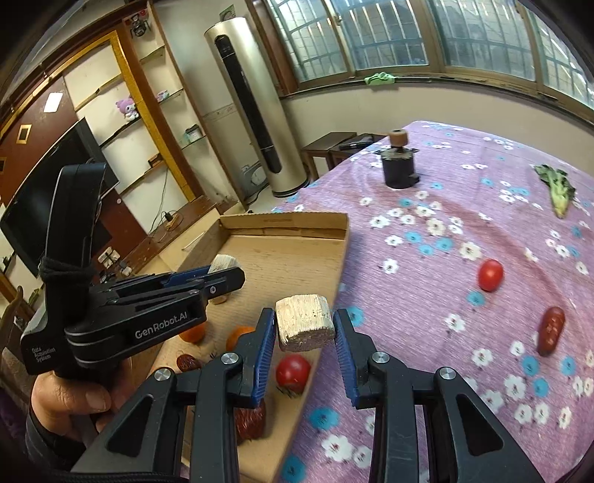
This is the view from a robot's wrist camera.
Between the table near 427,282 and the point at 119,167, what's the distance in inches? 82.8
Between the black pot near 399,169 and the point at 312,401, what's the distance in inches? 13.1
Between the point at 288,94 and the red tomato near 293,373, what's the distance in inches? 82.1
